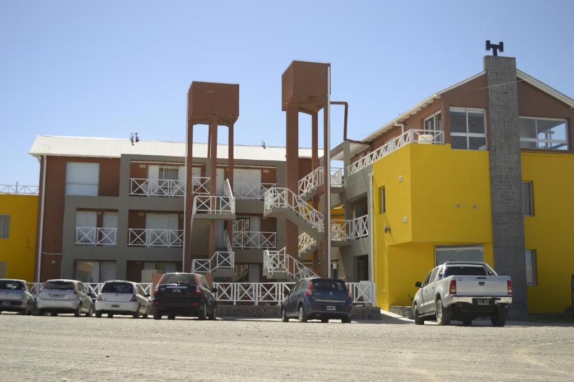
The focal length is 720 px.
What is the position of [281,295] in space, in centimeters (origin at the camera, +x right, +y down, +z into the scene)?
(-23, 404, 2769)

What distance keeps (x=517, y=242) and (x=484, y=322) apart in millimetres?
5179

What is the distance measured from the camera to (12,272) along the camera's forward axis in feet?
131

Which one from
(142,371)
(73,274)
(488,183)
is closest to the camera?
(142,371)

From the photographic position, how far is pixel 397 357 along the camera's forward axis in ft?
36.8

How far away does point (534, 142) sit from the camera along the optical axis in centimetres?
2905

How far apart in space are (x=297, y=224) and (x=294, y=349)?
17.5 meters

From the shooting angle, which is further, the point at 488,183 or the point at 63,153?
the point at 63,153

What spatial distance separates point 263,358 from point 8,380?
12.3ft

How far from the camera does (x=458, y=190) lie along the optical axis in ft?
87.4

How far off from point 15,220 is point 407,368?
3435 cm

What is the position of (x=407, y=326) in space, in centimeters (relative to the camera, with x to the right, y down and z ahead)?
(309, 346, 1839)

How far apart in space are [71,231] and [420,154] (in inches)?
759

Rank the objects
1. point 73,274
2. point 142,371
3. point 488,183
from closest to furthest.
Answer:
point 142,371 → point 488,183 → point 73,274

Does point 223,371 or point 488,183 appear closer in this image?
point 223,371

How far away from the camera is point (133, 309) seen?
23562mm

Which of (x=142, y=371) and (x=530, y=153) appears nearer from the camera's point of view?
(x=142, y=371)

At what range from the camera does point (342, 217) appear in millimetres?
38844

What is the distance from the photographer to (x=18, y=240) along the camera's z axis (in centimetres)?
4003

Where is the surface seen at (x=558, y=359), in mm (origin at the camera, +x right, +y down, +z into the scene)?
(4223, 2615, 11164)

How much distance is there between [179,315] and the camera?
2269cm

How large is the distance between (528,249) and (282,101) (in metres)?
11.9

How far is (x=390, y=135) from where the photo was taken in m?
34.4
